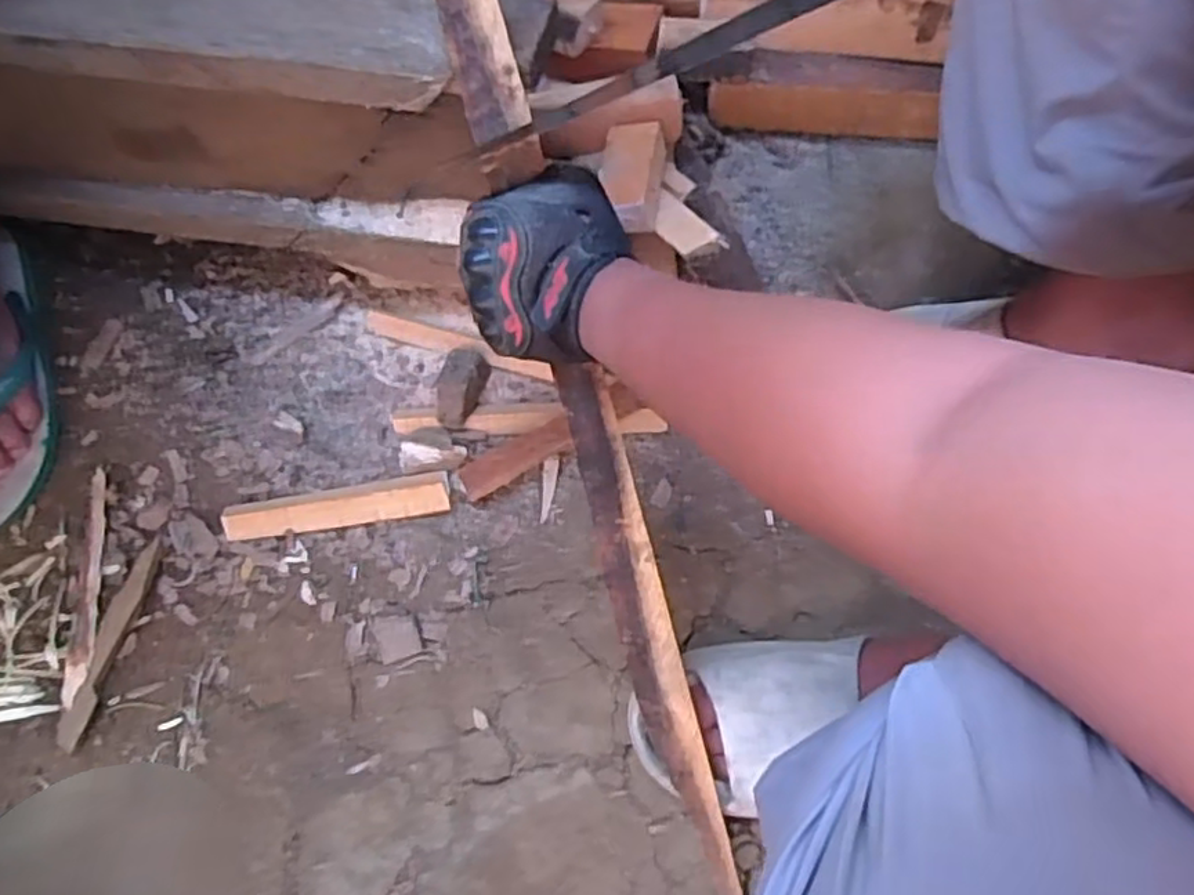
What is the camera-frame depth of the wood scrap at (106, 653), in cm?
64.2
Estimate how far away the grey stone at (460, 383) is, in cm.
69.0
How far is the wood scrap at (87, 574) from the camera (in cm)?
65.9
